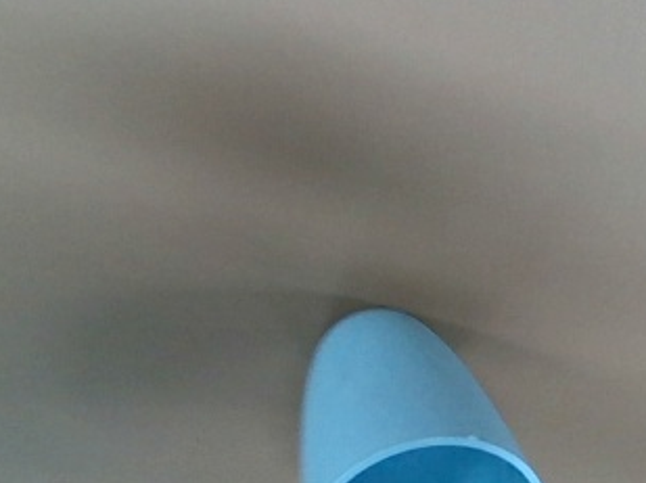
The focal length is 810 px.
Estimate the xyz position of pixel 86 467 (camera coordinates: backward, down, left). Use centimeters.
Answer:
(-37.1, 10.3, 10.7)

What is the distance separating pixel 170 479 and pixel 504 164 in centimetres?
21.1

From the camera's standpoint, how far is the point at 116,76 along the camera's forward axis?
299 mm

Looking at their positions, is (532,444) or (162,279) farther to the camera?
(532,444)

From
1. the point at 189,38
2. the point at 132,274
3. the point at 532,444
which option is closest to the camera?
the point at 189,38

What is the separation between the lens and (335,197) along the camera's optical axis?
12.87 inches

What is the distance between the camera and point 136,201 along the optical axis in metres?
0.319

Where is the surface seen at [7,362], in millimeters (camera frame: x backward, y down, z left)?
(-343, 51, 131)

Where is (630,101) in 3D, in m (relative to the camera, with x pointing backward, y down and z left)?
(-0.308, -0.054, -0.119)

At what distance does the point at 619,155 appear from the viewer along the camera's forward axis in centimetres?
31.7

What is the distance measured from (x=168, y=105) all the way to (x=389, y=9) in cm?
8.9

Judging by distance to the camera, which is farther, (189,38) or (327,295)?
(327,295)

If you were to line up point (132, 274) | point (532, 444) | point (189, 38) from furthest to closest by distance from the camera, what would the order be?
point (532, 444)
point (132, 274)
point (189, 38)

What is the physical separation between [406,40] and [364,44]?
0.62 inches

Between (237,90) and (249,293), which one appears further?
(249,293)

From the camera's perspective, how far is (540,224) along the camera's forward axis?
330 millimetres

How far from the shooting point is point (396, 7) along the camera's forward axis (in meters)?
0.299

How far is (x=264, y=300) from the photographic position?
1.125 feet

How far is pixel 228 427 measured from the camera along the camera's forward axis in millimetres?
370

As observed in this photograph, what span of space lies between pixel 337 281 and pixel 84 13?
0.142 metres

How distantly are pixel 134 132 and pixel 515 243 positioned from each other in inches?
6.22

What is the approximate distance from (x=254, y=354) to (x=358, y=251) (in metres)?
0.065

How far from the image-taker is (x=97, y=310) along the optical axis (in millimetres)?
336
